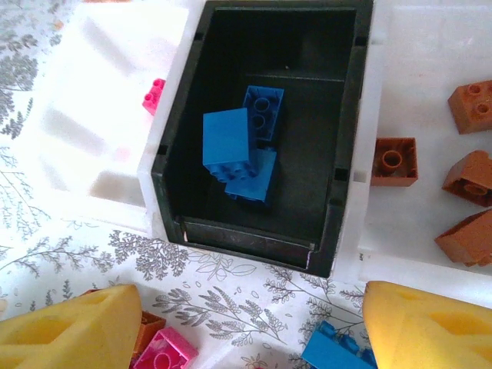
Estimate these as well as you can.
Q: If the orange-brown brick @ 470,101 were packed so it is in the same image column as the blue square brick @ 255,188, would that mean pushing it left?
A: Yes.
Q: Would a hand coming straight in from the right edge of the frame pass the blue square brick @ 255,188's horizontal position before reaching the orange-brown brick @ 470,101's?
A: No.
Q: Trimming the image upward from its lower edge, which of the blue square brick @ 255,188 or the orange-brown brick @ 470,101 is the last to be trimmed off?
A: The orange-brown brick.
